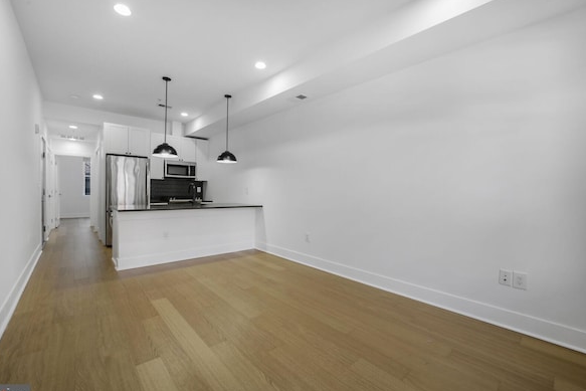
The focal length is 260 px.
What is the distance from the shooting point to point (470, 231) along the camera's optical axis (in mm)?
2538

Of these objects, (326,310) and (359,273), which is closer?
(326,310)

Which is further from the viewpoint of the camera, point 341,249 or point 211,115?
point 211,115

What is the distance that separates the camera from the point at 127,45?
2950 mm

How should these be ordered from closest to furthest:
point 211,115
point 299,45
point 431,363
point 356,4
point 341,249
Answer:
point 431,363 < point 356,4 < point 299,45 < point 341,249 < point 211,115

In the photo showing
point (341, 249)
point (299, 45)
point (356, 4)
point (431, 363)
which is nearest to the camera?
point (431, 363)

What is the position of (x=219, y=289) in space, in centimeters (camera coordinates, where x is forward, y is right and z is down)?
(293, -84, 107)

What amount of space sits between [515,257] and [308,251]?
2446 mm

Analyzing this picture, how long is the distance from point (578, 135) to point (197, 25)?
11.3ft

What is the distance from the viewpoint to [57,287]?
2861 millimetres

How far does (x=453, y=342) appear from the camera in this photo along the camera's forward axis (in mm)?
2101

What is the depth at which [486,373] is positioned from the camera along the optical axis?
5.75 feet

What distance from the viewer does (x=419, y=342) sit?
2.08 m

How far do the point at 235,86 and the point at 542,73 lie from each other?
366cm

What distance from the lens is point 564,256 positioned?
6.95ft

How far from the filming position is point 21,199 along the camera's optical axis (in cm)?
275

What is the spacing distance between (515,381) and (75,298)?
12.3 feet

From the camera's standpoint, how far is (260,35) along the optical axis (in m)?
2.81

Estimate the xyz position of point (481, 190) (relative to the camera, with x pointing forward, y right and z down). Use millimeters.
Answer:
(2474, 1730, -48)

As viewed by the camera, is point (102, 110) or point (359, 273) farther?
point (102, 110)

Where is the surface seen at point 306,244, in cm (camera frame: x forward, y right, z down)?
(411, 19, 77)

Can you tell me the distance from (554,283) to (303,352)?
2.05 m

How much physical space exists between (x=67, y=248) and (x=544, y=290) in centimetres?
681
